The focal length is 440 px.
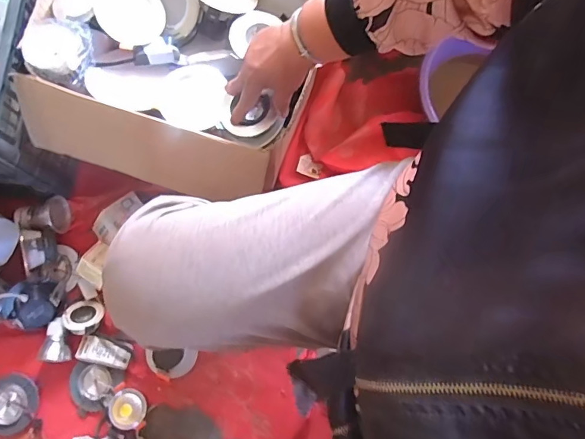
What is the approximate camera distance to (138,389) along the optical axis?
743 millimetres

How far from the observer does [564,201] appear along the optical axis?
204 millimetres

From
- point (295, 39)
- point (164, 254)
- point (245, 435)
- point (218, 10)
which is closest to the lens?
point (164, 254)

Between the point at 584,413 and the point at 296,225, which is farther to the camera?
the point at 296,225

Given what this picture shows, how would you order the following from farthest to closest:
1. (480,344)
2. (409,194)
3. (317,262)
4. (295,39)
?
(295,39), (317,262), (409,194), (480,344)

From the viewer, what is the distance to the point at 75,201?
0.778 m

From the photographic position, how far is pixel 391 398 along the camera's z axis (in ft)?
0.771

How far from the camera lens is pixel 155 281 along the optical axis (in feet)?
1.051

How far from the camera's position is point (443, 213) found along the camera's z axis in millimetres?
254

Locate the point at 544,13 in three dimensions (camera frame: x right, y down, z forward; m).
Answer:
(0.132, -0.109, 0.238)

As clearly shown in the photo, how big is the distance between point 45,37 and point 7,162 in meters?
0.183

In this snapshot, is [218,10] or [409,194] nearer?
[409,194]

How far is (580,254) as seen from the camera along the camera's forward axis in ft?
0.615

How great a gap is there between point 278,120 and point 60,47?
0.321m

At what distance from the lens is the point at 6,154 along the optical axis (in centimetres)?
58.4

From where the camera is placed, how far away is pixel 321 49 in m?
0.459

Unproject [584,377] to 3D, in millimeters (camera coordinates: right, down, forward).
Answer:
(112, 60, 183)

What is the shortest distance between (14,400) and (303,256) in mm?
647

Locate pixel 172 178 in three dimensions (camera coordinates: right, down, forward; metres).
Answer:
(-0.176, -0.060, 0.630)

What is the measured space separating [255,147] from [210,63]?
0.489 ft

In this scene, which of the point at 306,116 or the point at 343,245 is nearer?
the point at 343,245

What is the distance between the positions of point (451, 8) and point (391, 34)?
5.6 cm

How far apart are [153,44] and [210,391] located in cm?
57.5
